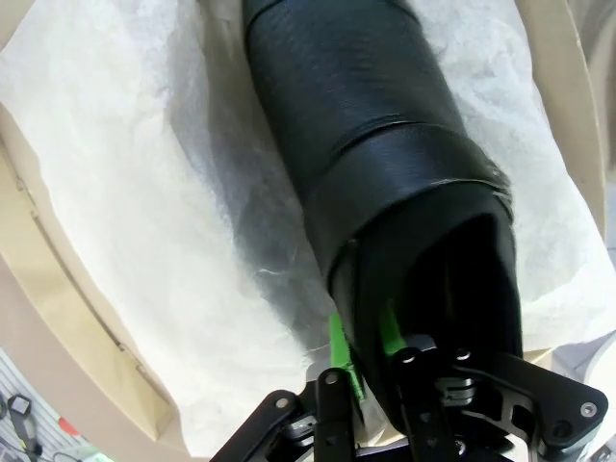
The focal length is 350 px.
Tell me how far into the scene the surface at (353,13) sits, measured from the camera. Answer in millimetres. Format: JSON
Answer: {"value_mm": 107}
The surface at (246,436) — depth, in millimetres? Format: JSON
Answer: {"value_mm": 88}
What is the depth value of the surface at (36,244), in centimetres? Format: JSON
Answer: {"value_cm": 22.5}
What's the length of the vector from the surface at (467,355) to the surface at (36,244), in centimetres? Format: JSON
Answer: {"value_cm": 30.5}
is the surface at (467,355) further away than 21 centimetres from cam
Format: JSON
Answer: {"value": false}
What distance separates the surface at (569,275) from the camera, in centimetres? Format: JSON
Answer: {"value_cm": 16.3}
